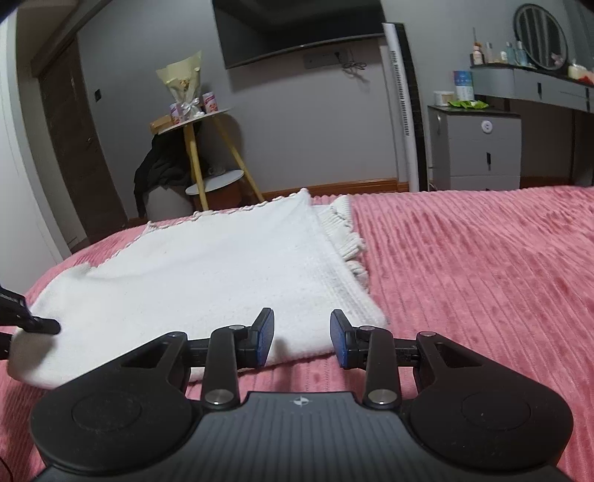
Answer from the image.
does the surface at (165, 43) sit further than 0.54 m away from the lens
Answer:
Yes
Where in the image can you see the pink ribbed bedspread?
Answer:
(482, 278)
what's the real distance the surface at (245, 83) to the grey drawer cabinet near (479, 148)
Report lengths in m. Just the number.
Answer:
1.36
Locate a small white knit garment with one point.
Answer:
(208, 270)
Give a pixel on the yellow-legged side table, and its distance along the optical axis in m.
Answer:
(194, 158), 1.39 m
